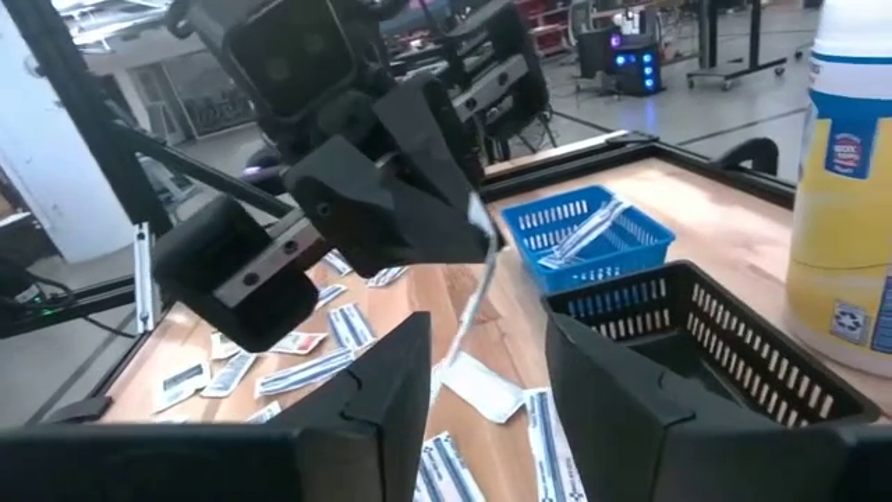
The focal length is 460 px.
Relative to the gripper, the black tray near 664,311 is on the right.
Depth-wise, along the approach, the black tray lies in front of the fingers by 20.2 cm.
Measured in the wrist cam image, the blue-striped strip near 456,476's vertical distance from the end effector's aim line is 16.6 cm down.
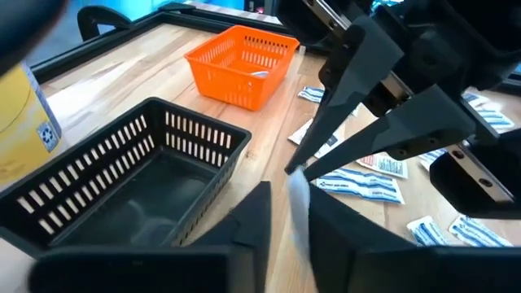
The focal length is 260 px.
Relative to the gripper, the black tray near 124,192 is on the left.
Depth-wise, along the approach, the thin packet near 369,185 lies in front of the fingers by 15.3 cm.
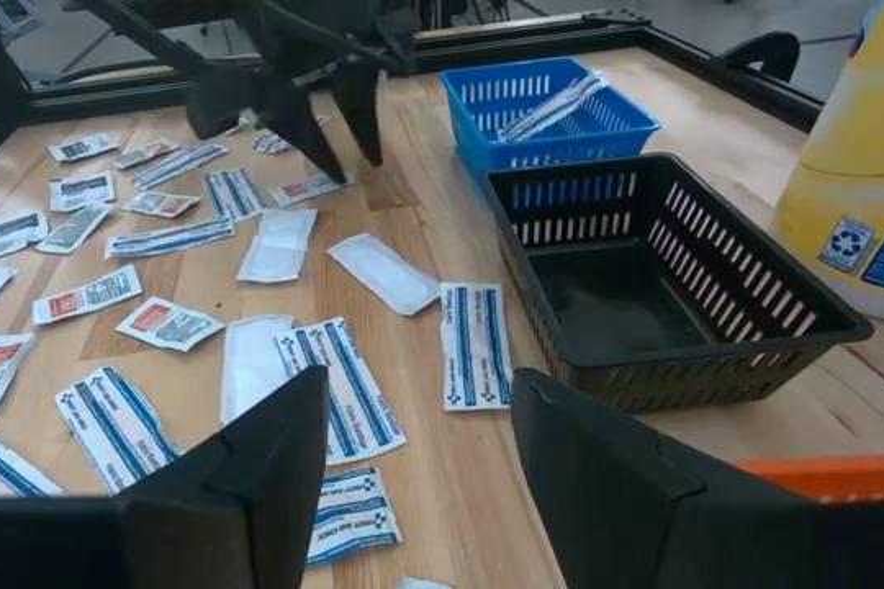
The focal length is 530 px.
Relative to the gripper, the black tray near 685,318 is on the right.
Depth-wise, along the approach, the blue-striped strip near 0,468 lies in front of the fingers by 9.8 cm.
